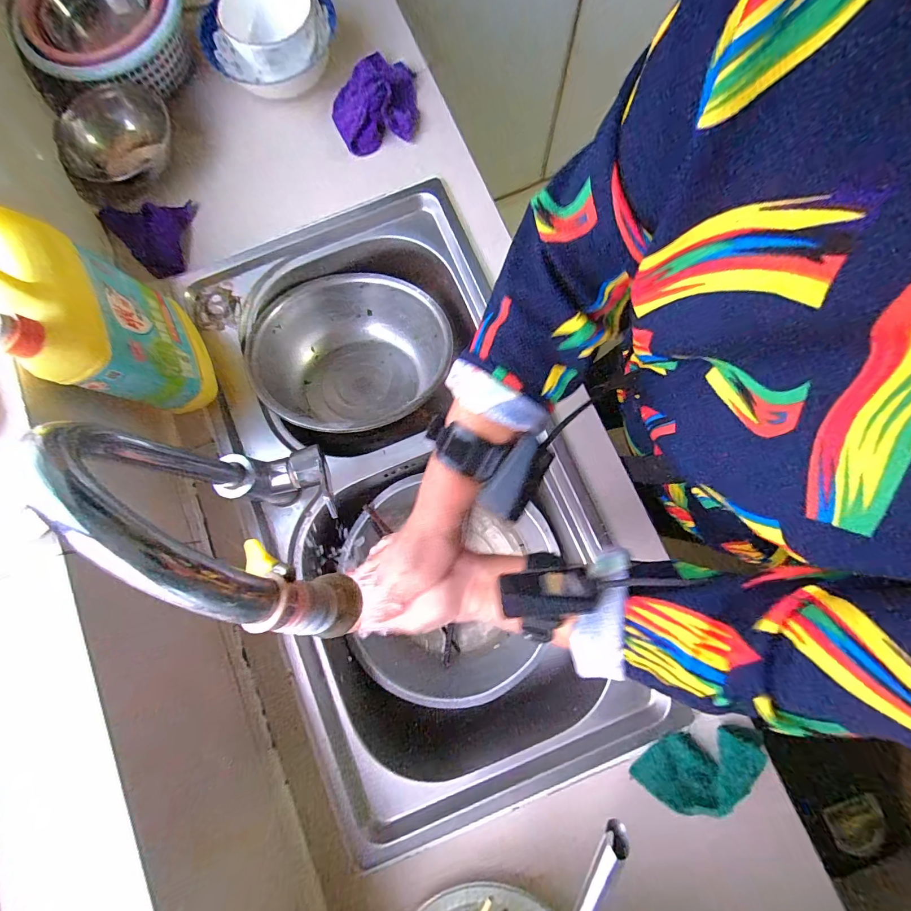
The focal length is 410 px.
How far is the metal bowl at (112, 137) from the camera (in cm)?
54.2
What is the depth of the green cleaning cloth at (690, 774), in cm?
42.4
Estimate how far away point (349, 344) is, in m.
0.535
